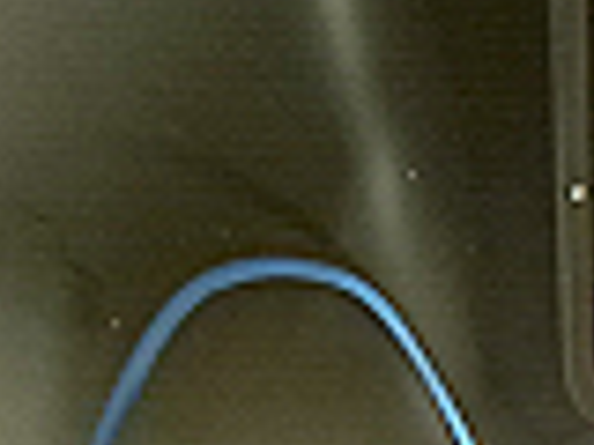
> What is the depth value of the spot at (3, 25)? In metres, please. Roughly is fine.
I'd say 0.13 m.
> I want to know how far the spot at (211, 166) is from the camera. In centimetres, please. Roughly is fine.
Somewhere near 15 cm.
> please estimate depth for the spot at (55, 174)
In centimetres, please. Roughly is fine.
Somewhere near 14 cm.
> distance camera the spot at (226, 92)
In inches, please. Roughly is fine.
Roughly 6 in.
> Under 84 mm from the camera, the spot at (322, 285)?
No
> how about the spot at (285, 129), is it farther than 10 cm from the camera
Yes
